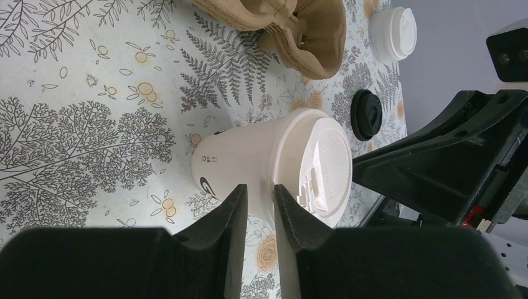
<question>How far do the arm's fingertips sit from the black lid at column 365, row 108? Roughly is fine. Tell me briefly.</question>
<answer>342 millimetres in a straight line.</answer>
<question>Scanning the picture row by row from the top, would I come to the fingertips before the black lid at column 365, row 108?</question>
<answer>No.</answer>
